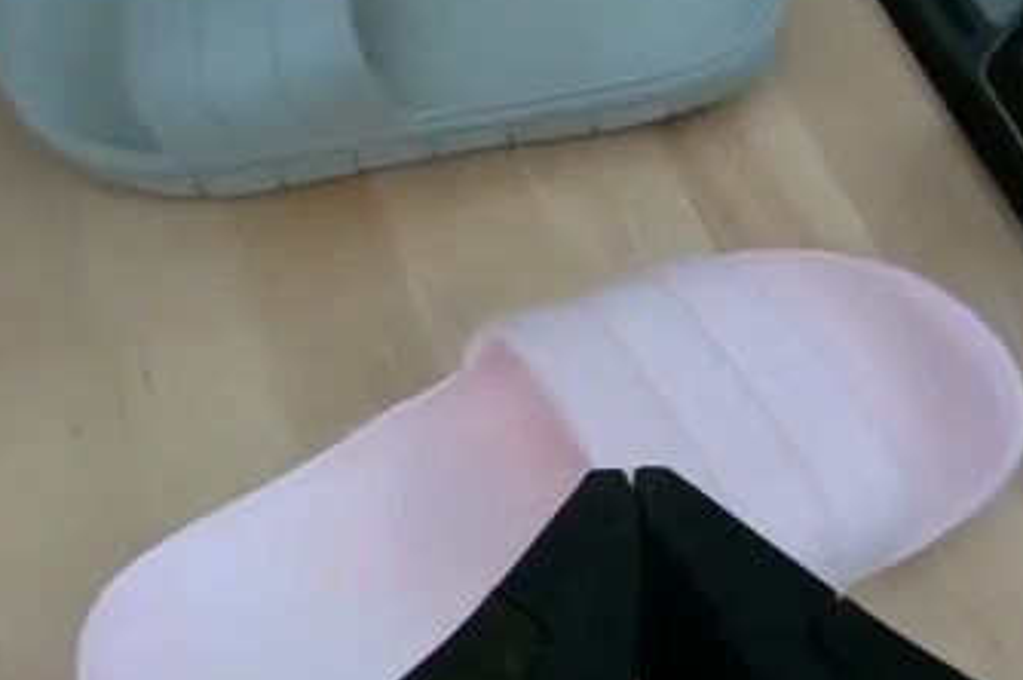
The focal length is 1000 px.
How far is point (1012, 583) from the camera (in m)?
0.271
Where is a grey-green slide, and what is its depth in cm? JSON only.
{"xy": [310, 26], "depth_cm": 27.3}
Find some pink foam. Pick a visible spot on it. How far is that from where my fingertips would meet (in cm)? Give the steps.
Where the fingertips would meet: pixel (606, 518), depth: about 11.0 cm
Pink foam: pixel (788, 375), depth: about 24.4 cm
Forward = object depth - fingertip depth = 24.4 - 11.0 = 13.4 cm
Right of the fingertips: about 5.7 cm
Down from the fingertips: about -1.2 cm
Distance = sqrt(forward^2 + right^2 + down^2) = sqrt(13.4^2 + 5.7^2 + (-1.2)^2) = 14.6 cm
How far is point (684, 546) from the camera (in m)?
0.084
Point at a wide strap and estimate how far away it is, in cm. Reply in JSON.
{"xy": [249, 78], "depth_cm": 27.9}
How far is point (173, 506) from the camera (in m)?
0.283
